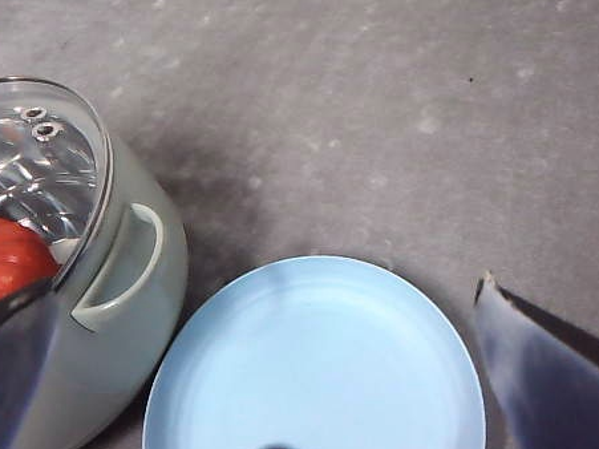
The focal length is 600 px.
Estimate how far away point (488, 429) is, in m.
0.336
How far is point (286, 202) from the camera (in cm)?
46.7
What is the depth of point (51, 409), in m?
0.333
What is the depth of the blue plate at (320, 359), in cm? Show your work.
Real span ~ 19.6 cm
Edge pixels: (156, 377), (477, 377)
Span in the image = 477 - 156 = 321 px
Depth = focal length * real span / span in the image = 600 * 19.6 / 321 = 36.6 cm
